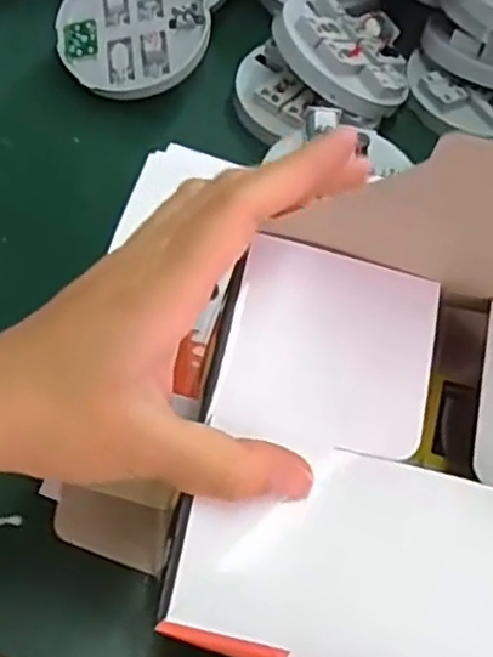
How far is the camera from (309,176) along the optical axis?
25.5cm

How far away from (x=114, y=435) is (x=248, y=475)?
45 mm

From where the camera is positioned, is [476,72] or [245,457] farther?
[476,72]

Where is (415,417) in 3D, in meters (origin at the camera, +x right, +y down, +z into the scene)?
(0.060, 0.031, 0.288)

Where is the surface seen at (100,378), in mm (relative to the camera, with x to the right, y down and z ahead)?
(-47, 16, 254)

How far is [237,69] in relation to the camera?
55.5 cm

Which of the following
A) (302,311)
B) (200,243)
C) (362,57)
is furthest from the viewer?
(362,57)

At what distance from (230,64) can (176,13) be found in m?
0.052

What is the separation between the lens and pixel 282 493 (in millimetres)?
266

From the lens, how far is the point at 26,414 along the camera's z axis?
0.841 ft

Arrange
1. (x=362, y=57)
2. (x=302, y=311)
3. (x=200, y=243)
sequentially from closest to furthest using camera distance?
(x=200, y=243) < (x=302, y=311) < (x=362, y=57)

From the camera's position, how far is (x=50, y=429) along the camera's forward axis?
0.844 feet

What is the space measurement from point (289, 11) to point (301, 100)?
0.060m

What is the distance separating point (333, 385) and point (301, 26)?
1.029 ft

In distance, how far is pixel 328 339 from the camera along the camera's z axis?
0.291 m

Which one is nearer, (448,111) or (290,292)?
(290,292)

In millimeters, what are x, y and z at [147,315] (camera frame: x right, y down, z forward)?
(-32, -4, 252)

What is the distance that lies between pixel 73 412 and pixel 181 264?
0.195 ft

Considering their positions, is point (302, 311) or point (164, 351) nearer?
point (164, 351)

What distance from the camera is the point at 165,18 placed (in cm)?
54.1

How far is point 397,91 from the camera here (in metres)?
0.531

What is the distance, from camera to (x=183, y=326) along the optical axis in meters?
0.258

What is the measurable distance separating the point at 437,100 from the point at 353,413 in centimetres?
33.8
